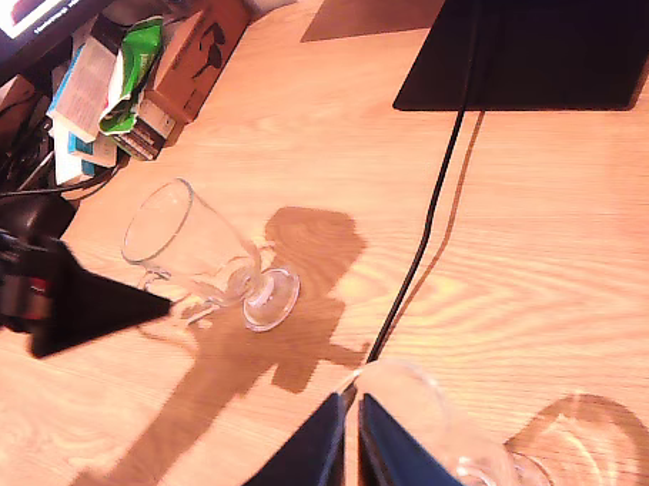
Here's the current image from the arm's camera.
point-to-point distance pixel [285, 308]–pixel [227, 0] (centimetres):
41.6
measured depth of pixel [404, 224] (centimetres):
44.6
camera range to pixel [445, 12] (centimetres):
53.7
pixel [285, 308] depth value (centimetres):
47.3
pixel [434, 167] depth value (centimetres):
45.8
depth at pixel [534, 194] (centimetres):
39.5
